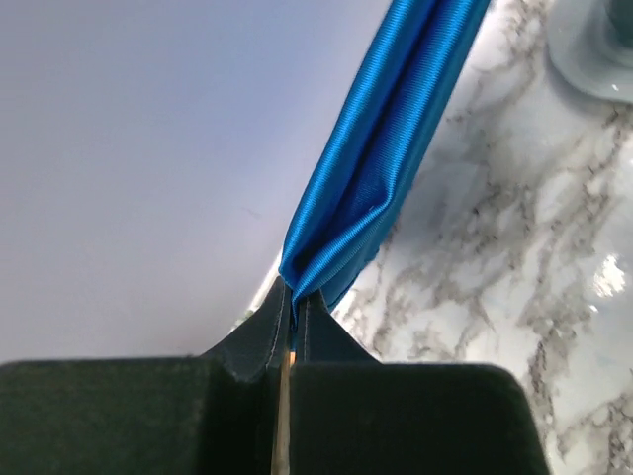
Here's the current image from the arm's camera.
Q1. Give me the range from the camera to the surface at (101,293). Tell me briefly.
A1. Roughly 30.1 centimetres.

Q2. Find the distance between the surface at (616,195) and the surface at (543,382). Tell me briefly.
A2. Around 14.4 centimetres.

Q3. In the actual world, the surface at (174,211) is how far from the surface at (179,65)? Answer in a sentence.
A3. They're about 11.1 centimetres apart.

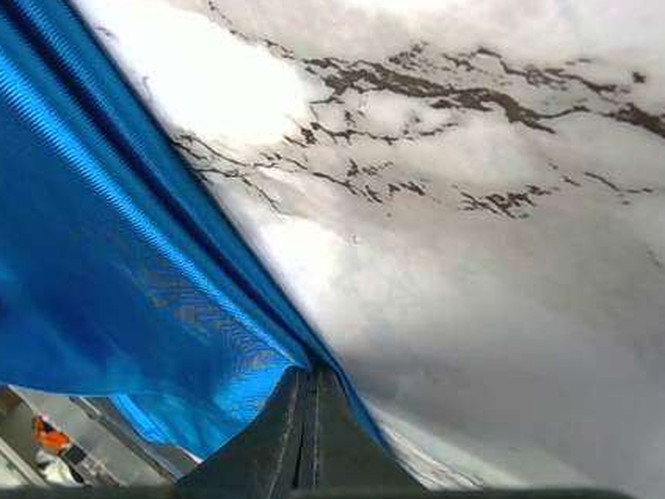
Q4. Give me the range from the camera to the surface at (593,265). Tell me briefly.
A4. Roughly 7.6 centimetres.

Q5. Find the distance between the surface at (361,309) and the surface at (314,36). Tell me briefly.
A5. Around 5.4 centimetres.

Q6. In the actual world, the surface at (259,91) is how far from the surface at (375,397)? Answer in a sentence.
A6. They're about 7.6 centimetres apart.

